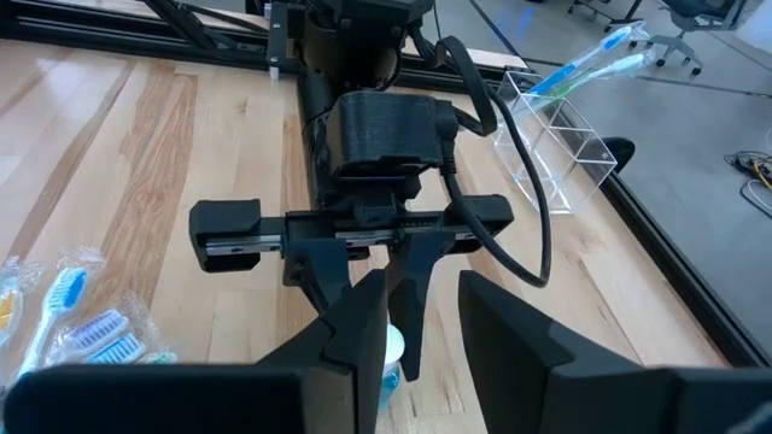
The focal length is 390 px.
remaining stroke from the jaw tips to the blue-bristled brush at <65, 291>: 114 mm
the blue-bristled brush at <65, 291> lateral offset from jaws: left 211 mm
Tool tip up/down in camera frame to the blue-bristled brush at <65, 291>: down
